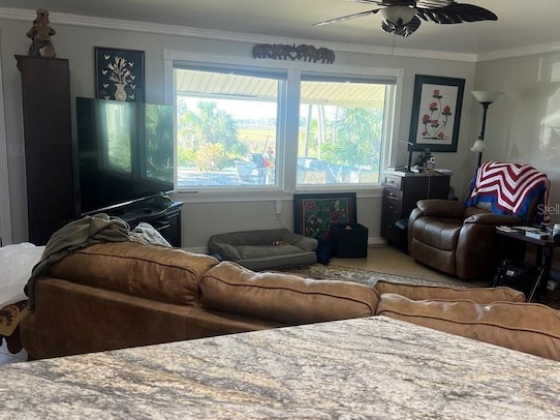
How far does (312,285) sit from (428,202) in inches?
143

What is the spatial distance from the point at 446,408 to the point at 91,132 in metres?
3.52

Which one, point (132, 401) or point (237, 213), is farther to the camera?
point (237, 213)

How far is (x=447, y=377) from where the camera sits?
864 millimetres

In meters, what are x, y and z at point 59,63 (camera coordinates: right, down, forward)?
(-1.78, -1.18, 3.57)

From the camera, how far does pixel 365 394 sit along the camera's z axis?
787 mm

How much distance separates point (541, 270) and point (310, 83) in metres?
2.95

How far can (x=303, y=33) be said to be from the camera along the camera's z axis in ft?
15.0

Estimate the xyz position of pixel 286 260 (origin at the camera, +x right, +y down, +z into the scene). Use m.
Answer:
(0.06, 0.48, 4.31)

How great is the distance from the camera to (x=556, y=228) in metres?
3.75

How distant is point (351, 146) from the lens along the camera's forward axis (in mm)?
5431

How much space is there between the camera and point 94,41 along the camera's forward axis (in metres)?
4.08

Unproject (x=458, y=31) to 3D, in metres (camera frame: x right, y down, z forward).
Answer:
(1.73, -1.73, 4.40)

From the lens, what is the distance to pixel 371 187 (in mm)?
5450

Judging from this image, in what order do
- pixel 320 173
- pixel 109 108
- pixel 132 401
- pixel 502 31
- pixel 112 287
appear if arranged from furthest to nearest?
pixel 320 173
pixel 502 31
pixel 109 108
pixel 112 287
pixel 132 401

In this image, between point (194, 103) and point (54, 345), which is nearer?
point (54, 345)

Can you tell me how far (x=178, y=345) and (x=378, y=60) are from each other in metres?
4.87

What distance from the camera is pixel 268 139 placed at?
5.02 m

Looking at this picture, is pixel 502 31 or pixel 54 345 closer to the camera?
pixel 54 345

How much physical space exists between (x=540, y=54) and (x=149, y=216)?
4400mm

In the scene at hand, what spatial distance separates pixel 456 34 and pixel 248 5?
221 centimetres

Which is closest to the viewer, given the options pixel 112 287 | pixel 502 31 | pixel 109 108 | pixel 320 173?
pixel 112 287

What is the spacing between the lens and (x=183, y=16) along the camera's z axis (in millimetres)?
3946
